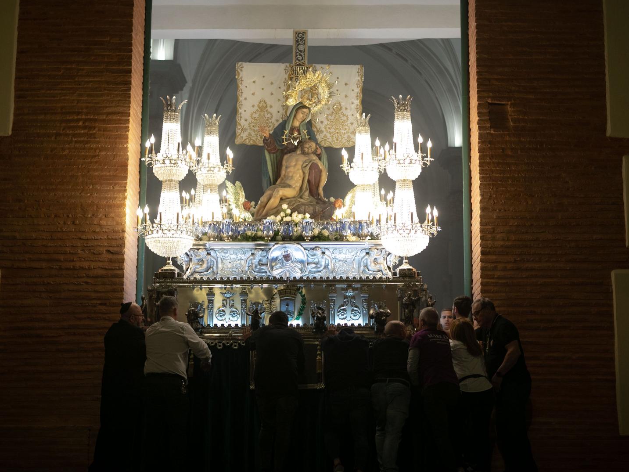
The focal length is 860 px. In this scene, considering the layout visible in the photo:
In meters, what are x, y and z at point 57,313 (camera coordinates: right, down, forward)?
(-2.56, 0.77, 8.57)

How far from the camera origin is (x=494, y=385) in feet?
24.6

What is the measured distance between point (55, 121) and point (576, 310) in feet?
18.5

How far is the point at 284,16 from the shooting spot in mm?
13179

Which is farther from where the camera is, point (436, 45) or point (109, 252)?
point (436, 45)

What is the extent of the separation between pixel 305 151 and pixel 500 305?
14.2ft

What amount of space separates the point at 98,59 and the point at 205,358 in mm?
3598

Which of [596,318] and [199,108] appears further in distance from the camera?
[199,108]

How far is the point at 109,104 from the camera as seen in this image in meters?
8.92

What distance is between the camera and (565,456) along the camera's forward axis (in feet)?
27.0

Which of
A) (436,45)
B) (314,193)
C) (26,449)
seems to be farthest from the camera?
(436,45)

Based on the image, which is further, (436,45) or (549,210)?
(436,45)

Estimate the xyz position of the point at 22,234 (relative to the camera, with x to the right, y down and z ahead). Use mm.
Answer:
(-2959, -14, 8711)

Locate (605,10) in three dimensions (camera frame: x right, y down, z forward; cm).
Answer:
(309, -239, 909)

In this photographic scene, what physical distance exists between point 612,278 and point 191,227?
177 inches

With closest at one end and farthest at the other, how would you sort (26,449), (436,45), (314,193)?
(26,449), (314,193), (436,45)

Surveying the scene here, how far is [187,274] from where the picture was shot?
10.5 m

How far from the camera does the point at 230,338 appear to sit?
909cm

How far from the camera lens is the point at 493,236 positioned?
8732mm

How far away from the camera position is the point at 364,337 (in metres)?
9.24

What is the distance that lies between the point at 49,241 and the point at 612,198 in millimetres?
5741

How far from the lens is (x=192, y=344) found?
7.26 m

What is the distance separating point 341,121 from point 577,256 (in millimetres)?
5173
